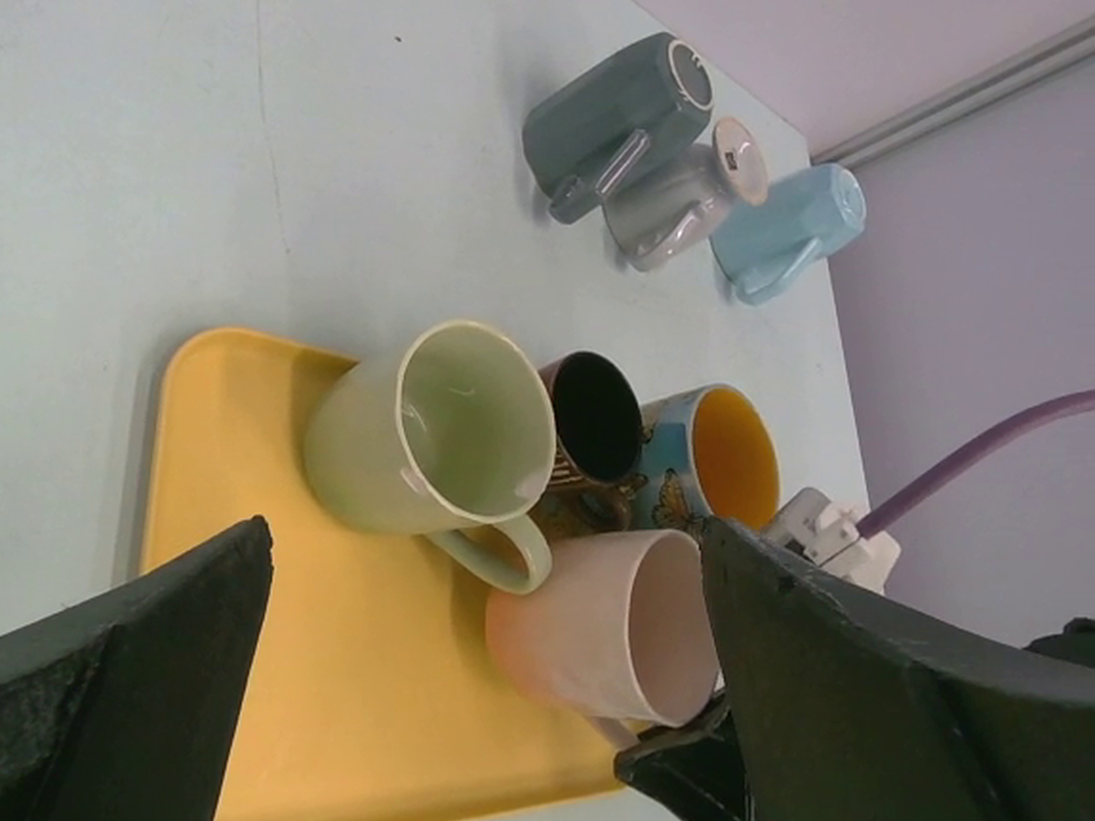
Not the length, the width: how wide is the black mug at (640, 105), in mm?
71 millimeters wide.

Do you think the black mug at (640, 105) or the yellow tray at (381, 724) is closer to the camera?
The yellow tray is nearer the lens.

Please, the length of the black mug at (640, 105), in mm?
Somewhere around 125 millimeters.

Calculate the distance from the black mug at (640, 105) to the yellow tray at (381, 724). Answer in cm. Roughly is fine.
Around 38 centimeters, point to point.

